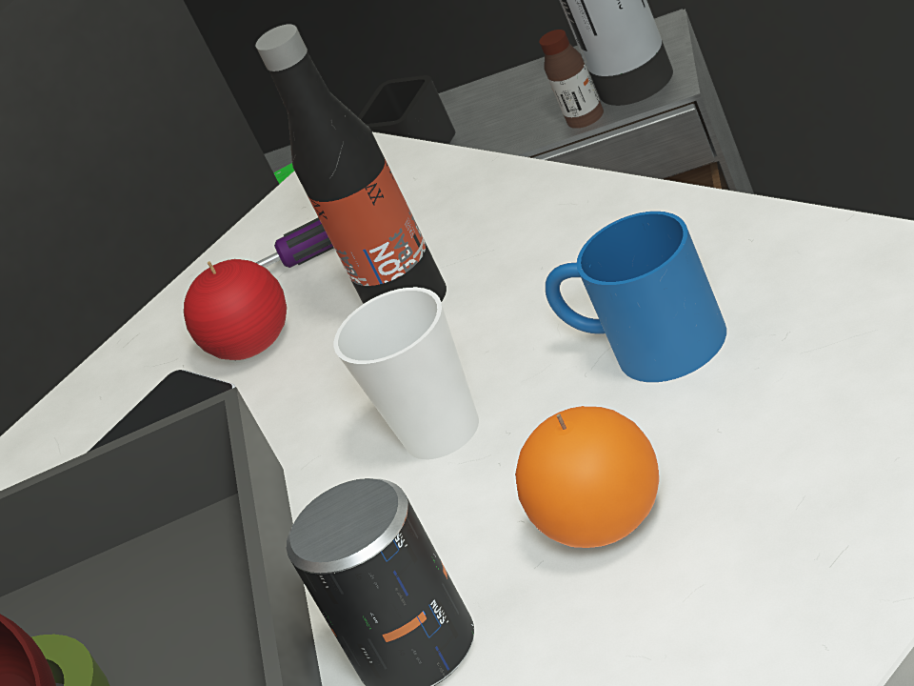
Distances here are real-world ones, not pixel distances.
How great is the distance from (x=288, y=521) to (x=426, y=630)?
0.211 m

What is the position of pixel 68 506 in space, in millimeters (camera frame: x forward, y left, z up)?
(1432, 259, -109)

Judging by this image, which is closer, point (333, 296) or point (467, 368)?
point (467, 368)

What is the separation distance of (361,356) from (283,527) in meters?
0.123

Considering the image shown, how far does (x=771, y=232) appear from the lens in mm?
1454

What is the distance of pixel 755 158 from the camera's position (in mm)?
2987

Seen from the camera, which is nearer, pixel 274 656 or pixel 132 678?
pixel 274 656

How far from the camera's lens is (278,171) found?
8.193 feet

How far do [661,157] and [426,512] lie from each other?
1.090 metres

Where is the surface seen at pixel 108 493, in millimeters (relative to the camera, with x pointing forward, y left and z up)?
(1432, 232, -100)

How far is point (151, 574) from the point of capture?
1416 mm

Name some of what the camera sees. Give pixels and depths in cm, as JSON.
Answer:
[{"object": "cup", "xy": [413, 375], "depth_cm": 135.2}, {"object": "can", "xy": [381, 584], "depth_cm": 118.3}]

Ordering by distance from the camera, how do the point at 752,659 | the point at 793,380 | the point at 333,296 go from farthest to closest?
1. the point at 333,296
2. the point at 793,380
3. the point at 752,659

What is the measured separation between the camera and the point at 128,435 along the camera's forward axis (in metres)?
1.420

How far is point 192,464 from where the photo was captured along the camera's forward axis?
1.432m

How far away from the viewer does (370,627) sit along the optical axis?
119.8 cm

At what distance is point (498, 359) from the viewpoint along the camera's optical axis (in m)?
1.460

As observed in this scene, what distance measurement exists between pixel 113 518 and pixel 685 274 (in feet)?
1.376
